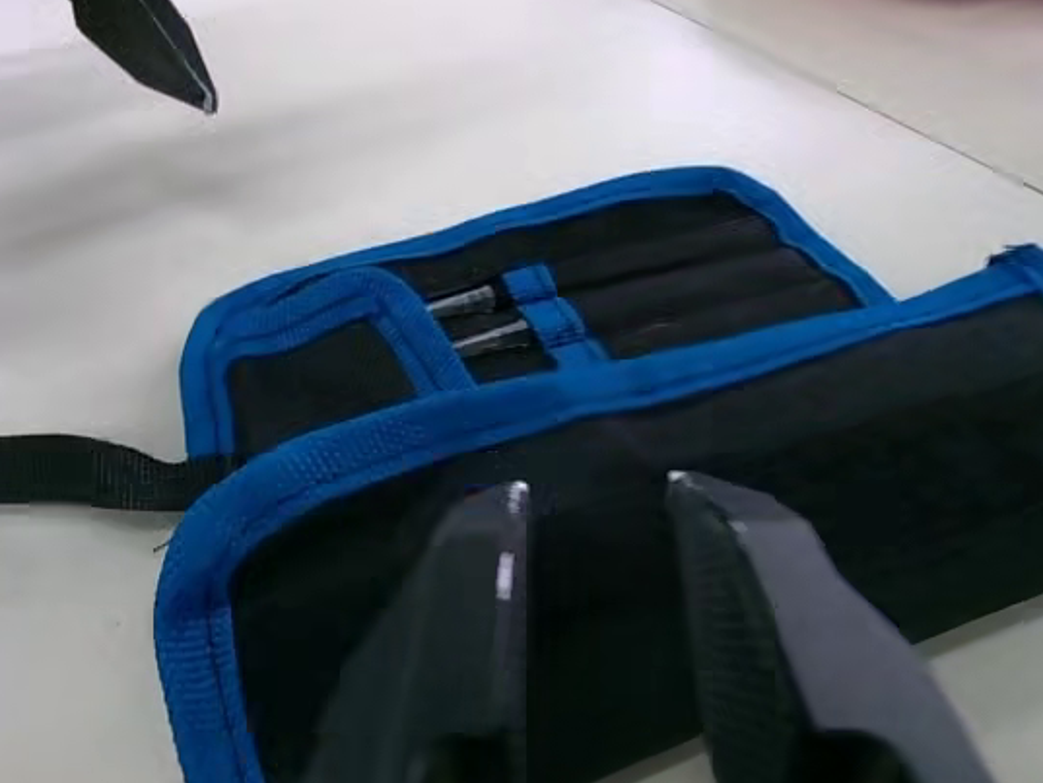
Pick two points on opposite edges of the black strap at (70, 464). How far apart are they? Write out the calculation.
Actual size ≈ 1.4 cm
Edge pixels: (70, 503), (71, 437)
Size in the image = sqrt((71 - 70)^2 + (503 - 437)^2) = 66 px
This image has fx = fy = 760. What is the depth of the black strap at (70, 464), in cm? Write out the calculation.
Depth = focal length * actual size / size in the image = 760 * 1.4 / 66 = 16.1 cm
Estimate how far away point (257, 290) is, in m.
0.195
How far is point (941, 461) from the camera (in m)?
0.141
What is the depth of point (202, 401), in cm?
17.6
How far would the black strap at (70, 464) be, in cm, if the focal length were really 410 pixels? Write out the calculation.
Depth = focal length * actual size / size in the image = 410 * 1.4 / 66 = 8.7 cm
